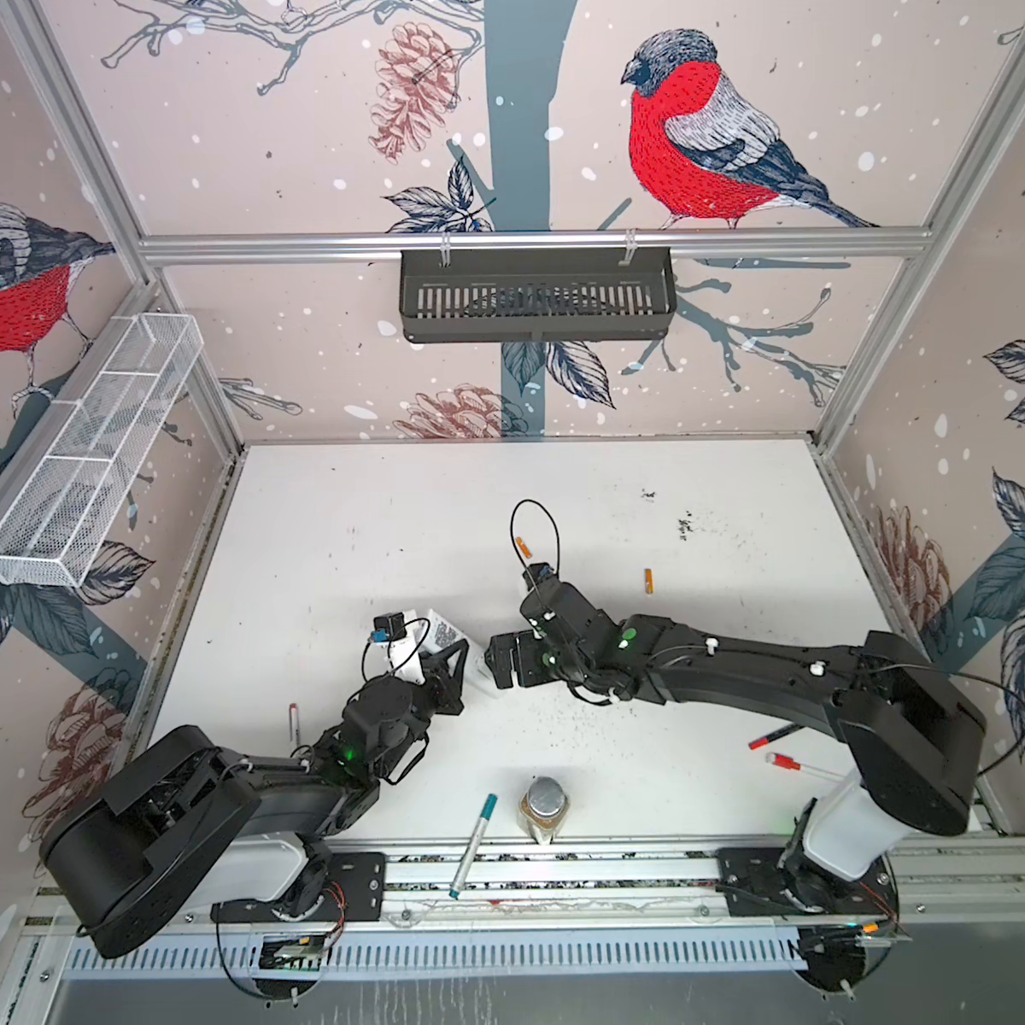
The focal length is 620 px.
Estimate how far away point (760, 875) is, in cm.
74.4
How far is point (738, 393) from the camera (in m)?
1.224
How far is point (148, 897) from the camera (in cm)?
42.1
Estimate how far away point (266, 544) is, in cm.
110.9
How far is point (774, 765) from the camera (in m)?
0.839
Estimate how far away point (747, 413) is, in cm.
123.6
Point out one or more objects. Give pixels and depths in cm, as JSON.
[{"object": "silver metal binder clip", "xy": [545, 802], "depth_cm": 70.7}]
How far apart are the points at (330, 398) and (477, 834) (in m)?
0.824
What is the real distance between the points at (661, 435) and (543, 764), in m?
0.716
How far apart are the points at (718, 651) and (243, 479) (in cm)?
97.0
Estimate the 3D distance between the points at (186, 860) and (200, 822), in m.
0.024
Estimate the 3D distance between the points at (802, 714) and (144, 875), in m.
0.500
